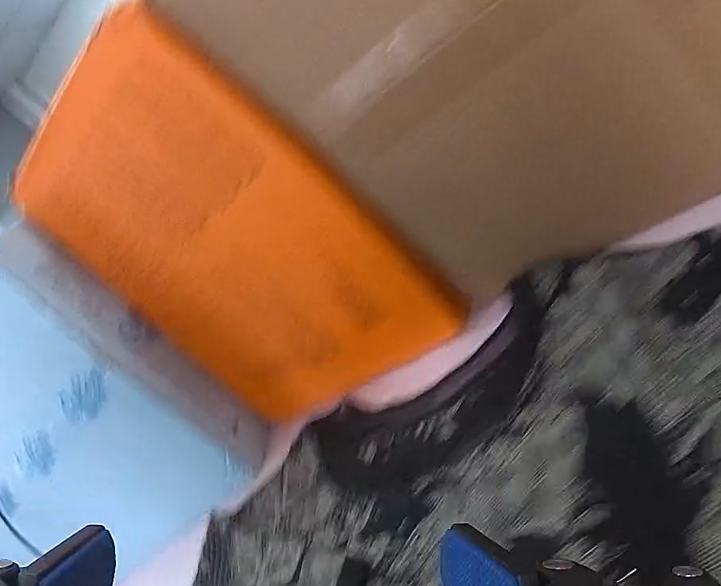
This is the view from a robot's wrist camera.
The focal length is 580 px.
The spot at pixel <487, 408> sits 26.4 centimetres from the camera.
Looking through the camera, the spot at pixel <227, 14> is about 28.6 centimetres away.
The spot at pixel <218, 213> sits 36.2 centimetres from the camera.
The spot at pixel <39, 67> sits 378.9 centimetres from the camera.
